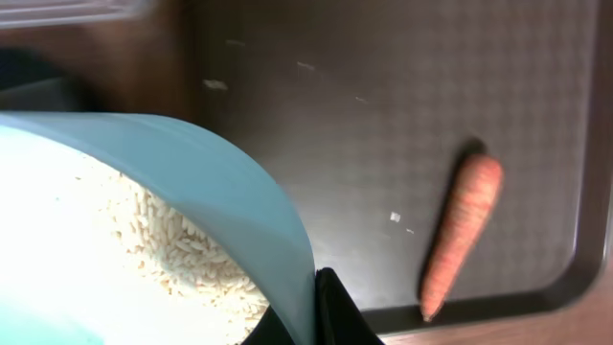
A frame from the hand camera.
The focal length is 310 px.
the orange carrot tip-to-tip length	12.7cm
estimated depth of the orange carrot	20.2cm
